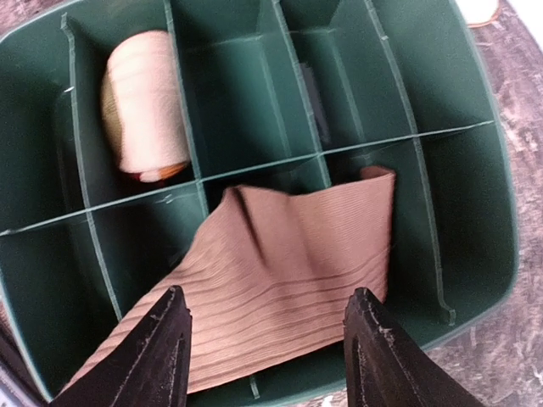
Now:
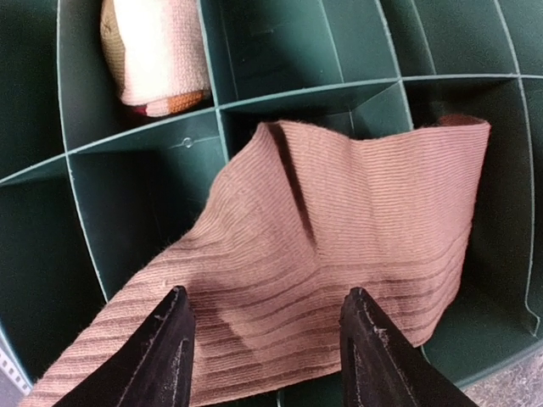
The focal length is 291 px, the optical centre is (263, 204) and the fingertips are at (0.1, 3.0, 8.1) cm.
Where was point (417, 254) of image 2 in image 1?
[338, 270]
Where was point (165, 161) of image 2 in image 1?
[152, 212]
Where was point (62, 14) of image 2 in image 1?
[76, 100]
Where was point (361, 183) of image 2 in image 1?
[297, 225]
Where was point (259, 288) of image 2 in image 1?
[232, 299]
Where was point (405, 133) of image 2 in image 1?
[324, 190]
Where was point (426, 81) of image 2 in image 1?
[341, 152]
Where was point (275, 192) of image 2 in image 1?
[239, 235]
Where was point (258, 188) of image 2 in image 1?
[228, 233]
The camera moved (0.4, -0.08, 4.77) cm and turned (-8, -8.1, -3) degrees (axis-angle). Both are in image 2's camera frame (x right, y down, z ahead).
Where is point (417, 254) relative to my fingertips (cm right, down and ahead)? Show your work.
In image 1: (338, 270)
Lens distortion: too large to triangulate
Depth by eye ~ 8.7 cm
Right of the camera ~ 5.2 cm
Down from the camera ~ 1.7 cm
Offset = (right, down, depth) - fingertips = (5.2, 1.7, 8.7) - (0.1, 3.0, 8.1) = (5.1, -1.3, 0.6) cm
If I closed now, would that point be between the fingertips? no
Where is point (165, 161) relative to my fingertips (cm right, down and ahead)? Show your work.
In image 1: (152, 212)
Lens distortion: too large to triangulate
Depth by eye ~ 15.4 cm
Right of the camera ~ -5.4 cm
Down from the camera ~ -2.4 cm
Offset = (right, down, depth) - fingertips = (-5.4, -2.4, 15.4) - (0.1, 3.0, 8.1) = (-5.5, -5.4, 7.3) cm
If I closed now, would that point be between the fingertips? no
